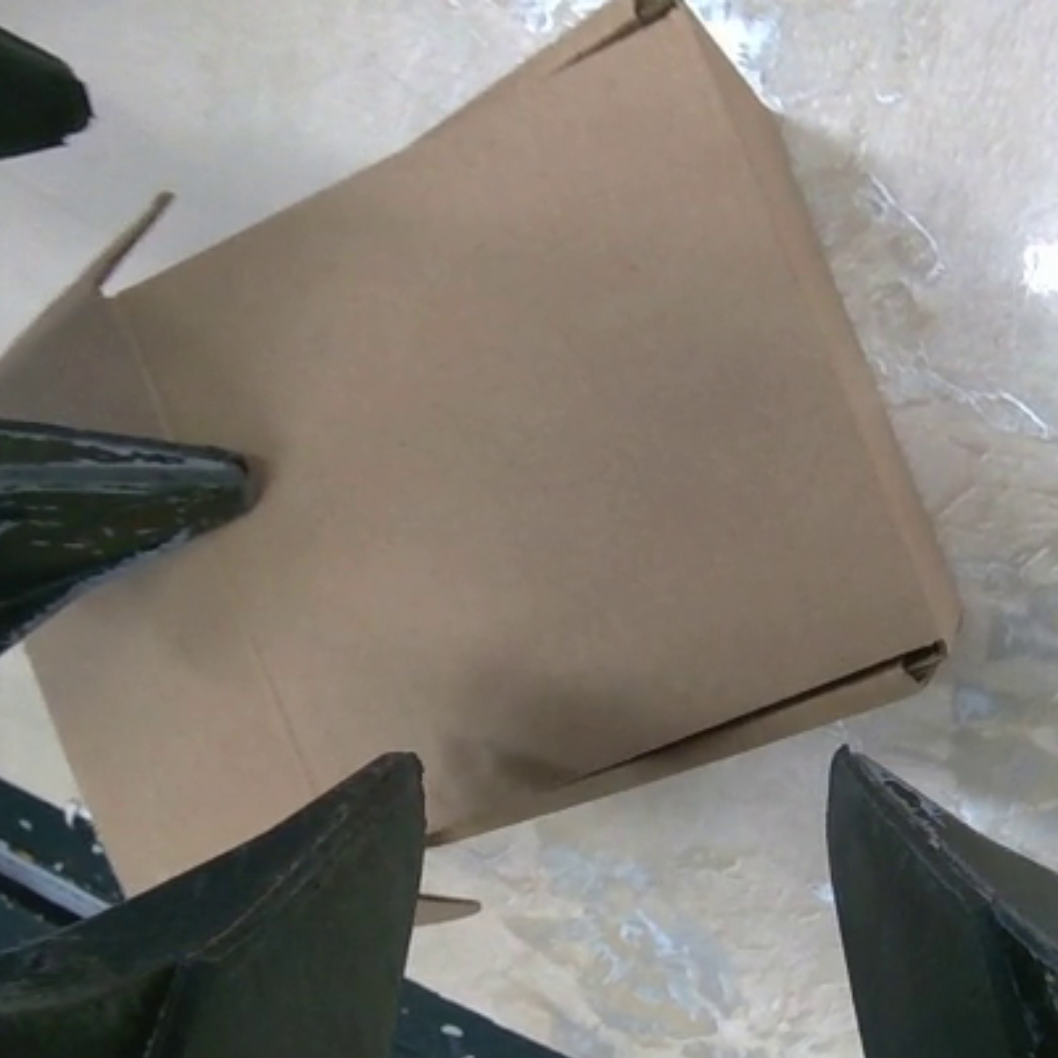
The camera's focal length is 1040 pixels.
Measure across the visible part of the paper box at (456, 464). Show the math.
Physical size: about 14.3 cm
Edge pixels: (62, 615), (846, 316)
Size in pixels = sqrt((846 - 62)^2 + (615 - 316)^2) = 839 px
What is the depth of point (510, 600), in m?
0.16
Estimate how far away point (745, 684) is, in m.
0.16
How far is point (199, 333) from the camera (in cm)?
16.6
